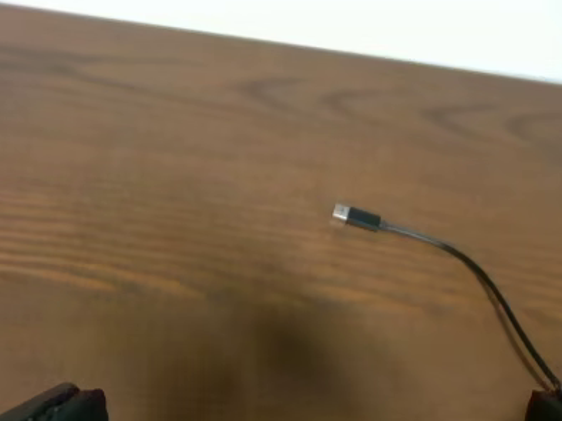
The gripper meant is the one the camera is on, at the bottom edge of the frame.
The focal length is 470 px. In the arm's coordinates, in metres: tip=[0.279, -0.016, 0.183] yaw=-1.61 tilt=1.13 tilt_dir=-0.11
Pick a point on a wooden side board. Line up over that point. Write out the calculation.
Wooden side board: pixel (111, 163)
Where the gripper would land: below the picture
Gap right in the picture ≈ -0.146 m
Gap up in the picture ≈ 0.262 m
Picture right, in the arm's axes = (cos(yaw), sin(yaw)) = (cos(-1.61), sin(-1.61)) = (-0.039, -0.999)
Picture up, in the arm's axes = (-sin(yaw), cos(yaw)) = (0.999, -0.039)
Move = gap right × picture right + gap up × picture up = -0.146 × (-0.039, -0.999) + 0.262 × (0.999, -0.039) = (0.267, 0.136) m
Goal = tip + move = (0.279, -0.016) + (0.267, 0.136) = (0.546, 0.120) m
Length of the move = √(0.267² + 0.136²) = 0.300 m
Lined up already (within 0.02 m)? 0.300 ≥ 0.02, so no
